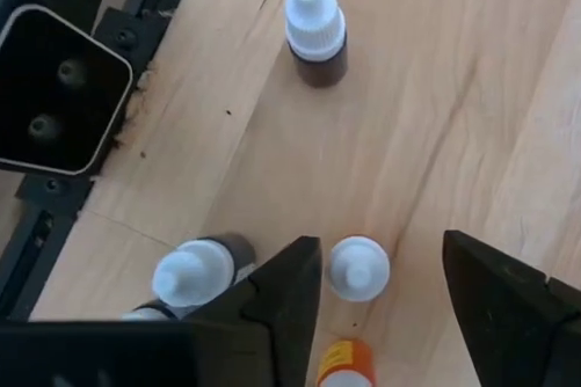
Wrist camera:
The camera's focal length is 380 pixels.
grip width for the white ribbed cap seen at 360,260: 15mm
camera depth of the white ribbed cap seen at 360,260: 89mm
